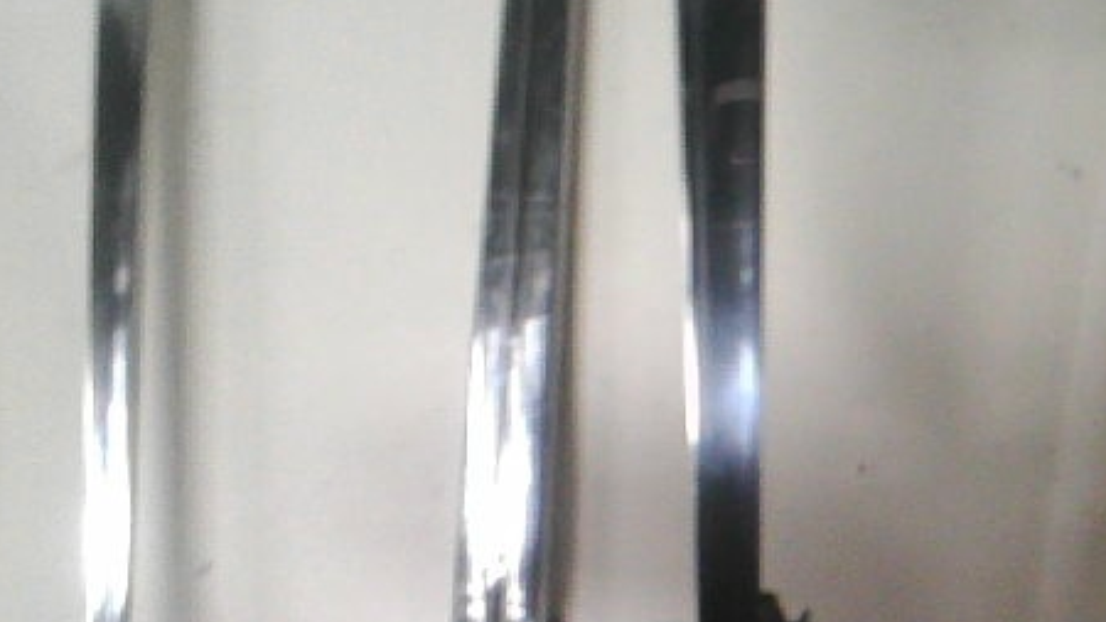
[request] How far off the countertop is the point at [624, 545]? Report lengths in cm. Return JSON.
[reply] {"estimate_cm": 0.0}
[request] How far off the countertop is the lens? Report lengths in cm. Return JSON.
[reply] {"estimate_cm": 15.0}
